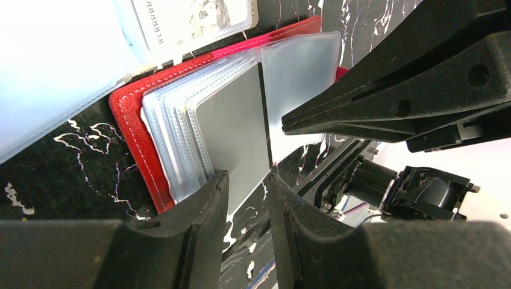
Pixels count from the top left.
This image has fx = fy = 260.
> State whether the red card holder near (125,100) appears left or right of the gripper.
The red card holder near (125,100)? left.
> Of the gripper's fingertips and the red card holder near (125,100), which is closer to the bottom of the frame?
The gripper's fingertips are nearer the bottom of the frame than the red card holder near (125,100).
